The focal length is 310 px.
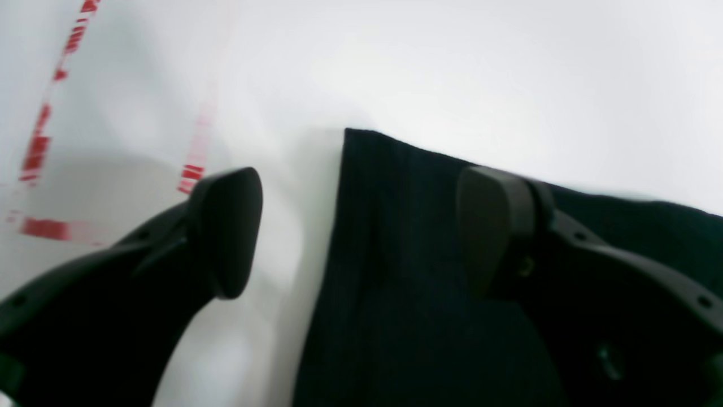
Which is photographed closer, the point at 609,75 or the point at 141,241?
the point at 141,241

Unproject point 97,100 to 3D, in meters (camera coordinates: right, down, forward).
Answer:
(-0.140, -0.055, 0.157)

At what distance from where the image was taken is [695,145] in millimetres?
180

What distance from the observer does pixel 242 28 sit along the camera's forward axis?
17.5 cm

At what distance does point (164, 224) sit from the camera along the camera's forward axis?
2.91 inches

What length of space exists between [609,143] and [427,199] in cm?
11.5

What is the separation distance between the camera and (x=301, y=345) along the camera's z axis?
0.135 metres

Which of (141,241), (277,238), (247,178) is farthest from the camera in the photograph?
(277,238)

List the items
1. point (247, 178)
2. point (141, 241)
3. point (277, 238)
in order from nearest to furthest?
point (141, 241), point (247, 178), point (277, 238)

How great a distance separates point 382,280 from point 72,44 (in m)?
0.209

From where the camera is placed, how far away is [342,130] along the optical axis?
16.3 centimetres

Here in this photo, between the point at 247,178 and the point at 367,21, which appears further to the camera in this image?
the point at 367,21

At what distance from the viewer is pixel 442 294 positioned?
0.481ft

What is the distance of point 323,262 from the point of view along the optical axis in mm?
145

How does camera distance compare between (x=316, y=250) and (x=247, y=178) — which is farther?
(x=316, y=250)

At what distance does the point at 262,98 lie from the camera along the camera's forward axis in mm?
164

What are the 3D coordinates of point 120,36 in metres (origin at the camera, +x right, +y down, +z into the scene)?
(-0.137, -0.094, 0.167)

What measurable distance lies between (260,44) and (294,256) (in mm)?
121

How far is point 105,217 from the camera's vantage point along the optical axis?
5.60 inches

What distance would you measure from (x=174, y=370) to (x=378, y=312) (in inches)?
3.55

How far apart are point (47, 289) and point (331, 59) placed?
161 mm

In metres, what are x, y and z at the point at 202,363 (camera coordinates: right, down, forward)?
(-0.071, 0.067, 0.130)

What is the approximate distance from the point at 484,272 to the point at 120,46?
0.703 ft
